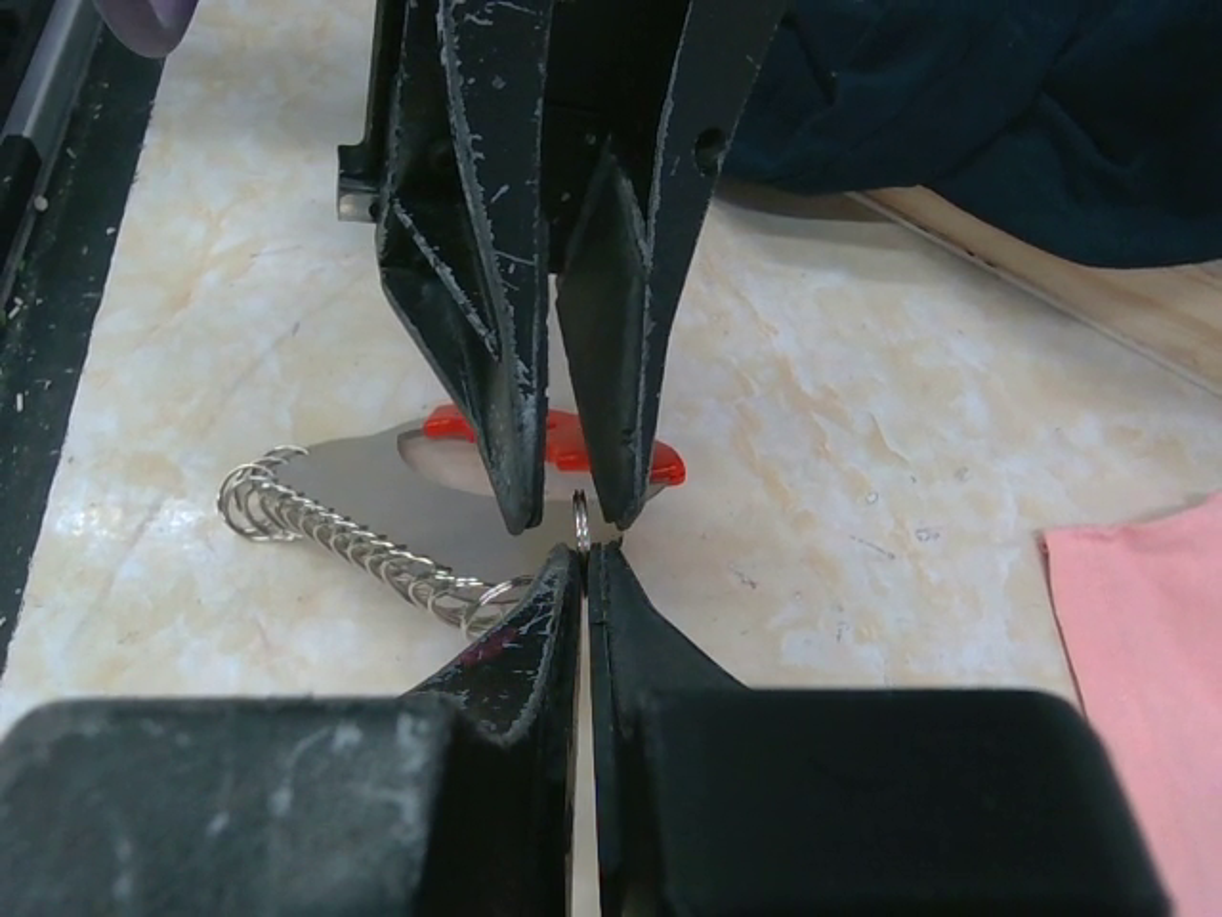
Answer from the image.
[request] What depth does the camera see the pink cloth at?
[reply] 0.287 m
